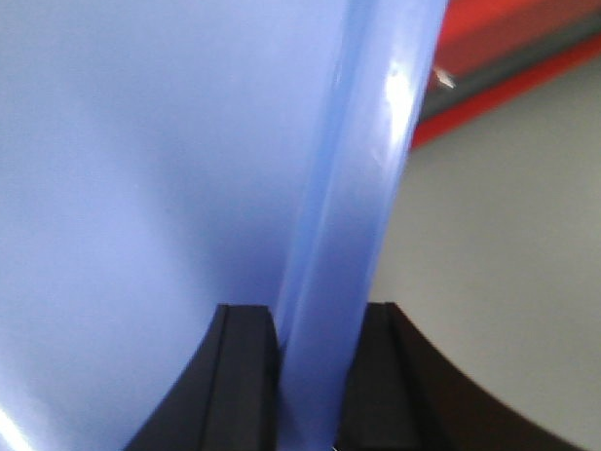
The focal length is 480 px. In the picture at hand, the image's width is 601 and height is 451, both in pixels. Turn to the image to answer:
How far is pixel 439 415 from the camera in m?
0.068

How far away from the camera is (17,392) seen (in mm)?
150

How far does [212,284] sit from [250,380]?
0.073 metres

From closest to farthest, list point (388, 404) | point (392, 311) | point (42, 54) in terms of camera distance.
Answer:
point (388, 404) → point (392, 311) → point (42, 54)

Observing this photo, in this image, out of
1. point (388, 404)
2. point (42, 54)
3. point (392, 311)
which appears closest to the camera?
point (388, 404)

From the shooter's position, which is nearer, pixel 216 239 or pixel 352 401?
pixel 352 401

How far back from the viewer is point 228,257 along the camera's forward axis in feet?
0.490

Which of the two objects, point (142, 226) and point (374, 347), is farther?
point (142, 226)

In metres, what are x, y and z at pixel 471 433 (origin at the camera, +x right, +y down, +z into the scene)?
(0.022, 0.027, 0.064)

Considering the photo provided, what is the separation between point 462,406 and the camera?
7.1cm

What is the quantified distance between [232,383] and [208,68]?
0.093 metres

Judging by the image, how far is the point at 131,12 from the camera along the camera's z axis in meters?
0.138

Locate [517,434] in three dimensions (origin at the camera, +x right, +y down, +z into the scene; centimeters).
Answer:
(2.8, 2.7, 6.4)

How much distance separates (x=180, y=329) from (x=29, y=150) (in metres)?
0.070

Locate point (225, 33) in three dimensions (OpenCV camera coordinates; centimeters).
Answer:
(-2.1, -5.5, 13.6)

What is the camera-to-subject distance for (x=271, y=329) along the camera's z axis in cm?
10.0

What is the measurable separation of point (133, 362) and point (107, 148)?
67 millimetres

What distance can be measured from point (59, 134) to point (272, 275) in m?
0.075

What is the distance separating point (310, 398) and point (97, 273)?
83 millimetres

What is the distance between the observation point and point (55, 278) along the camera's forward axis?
147 millimetres

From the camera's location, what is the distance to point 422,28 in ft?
0.323

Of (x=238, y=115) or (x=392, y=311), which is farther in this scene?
(x=238, y=115)

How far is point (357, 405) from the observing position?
7.9 centimetres
